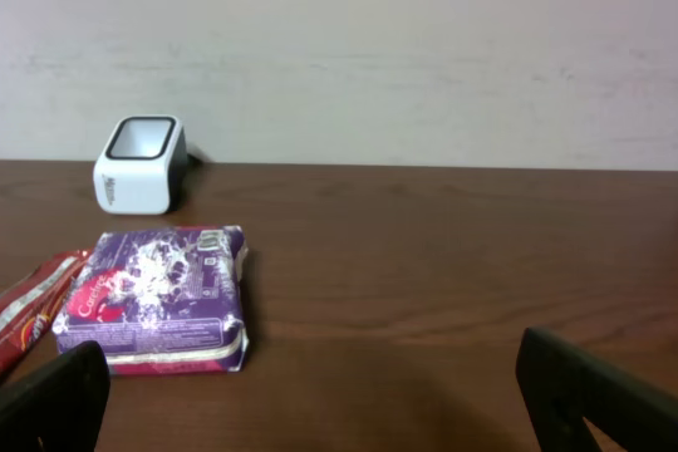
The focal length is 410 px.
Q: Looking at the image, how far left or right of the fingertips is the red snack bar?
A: left by 221 mm
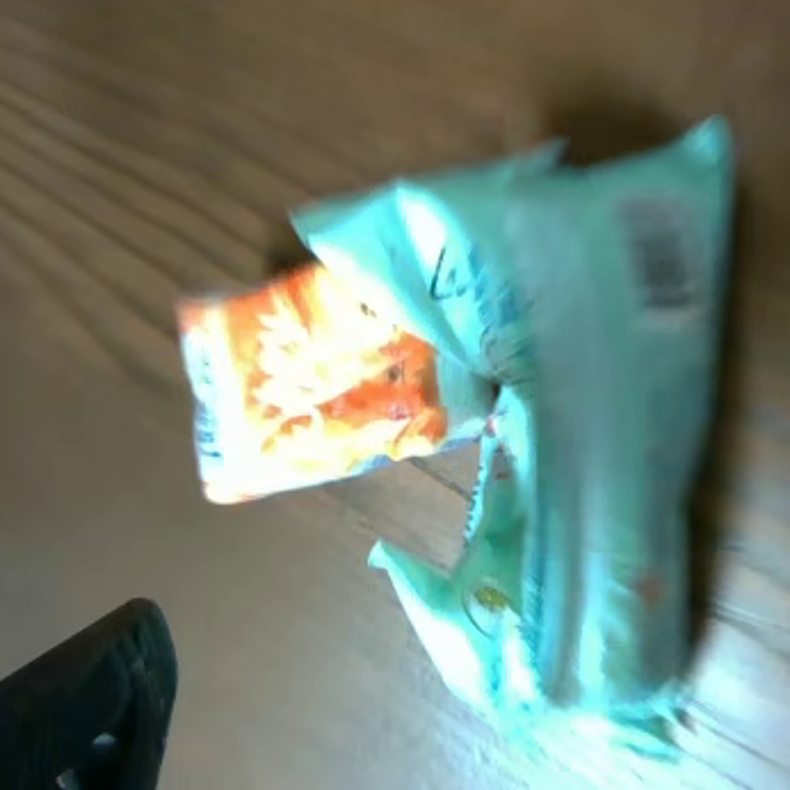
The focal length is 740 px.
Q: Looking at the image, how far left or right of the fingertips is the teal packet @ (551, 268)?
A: right by 10 mm
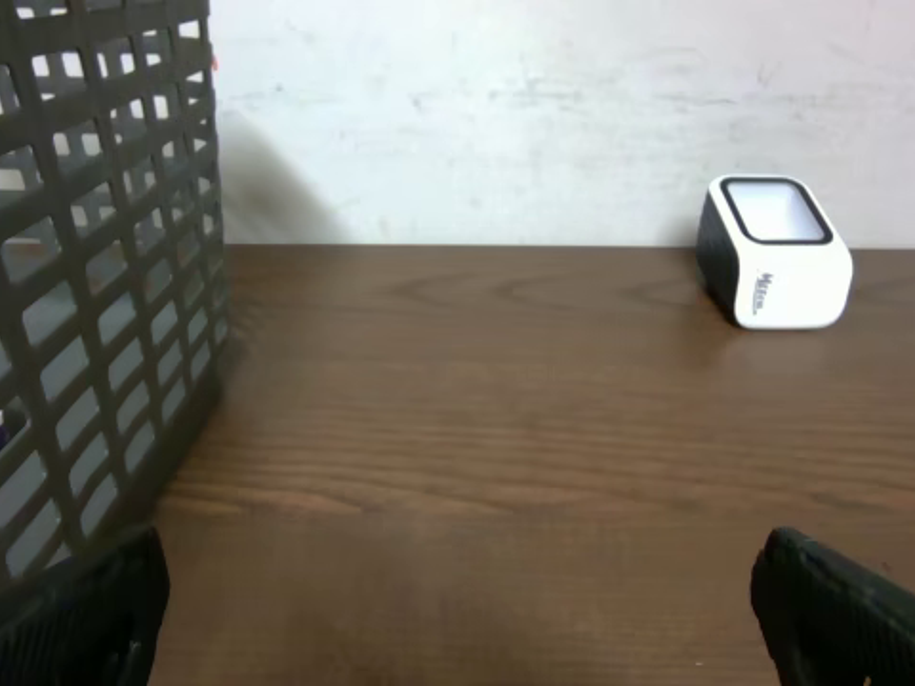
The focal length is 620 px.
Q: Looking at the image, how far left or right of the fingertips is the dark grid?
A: left by 136 mm
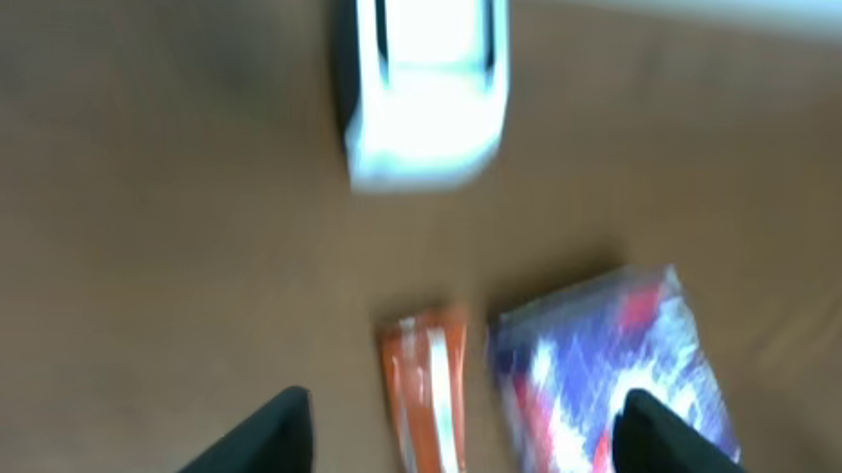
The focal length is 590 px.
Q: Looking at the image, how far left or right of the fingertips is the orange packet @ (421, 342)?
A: left by 21 mm
